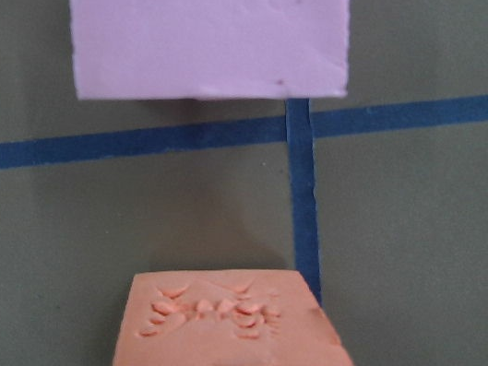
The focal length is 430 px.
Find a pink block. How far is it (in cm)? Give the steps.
Position in the image: (210, 6)
Endpoints: (71, 11), (349, 11)
Apparent span = 349 - 71 = 278 px
Actual span ≈ 6.2 cm
Distance from the camera = focal length × actual span / apparent span = 430 × 6.2 / 278 = 9.6 cm
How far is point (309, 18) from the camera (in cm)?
9.6
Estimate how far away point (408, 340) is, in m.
0.174
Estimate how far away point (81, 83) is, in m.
0.097
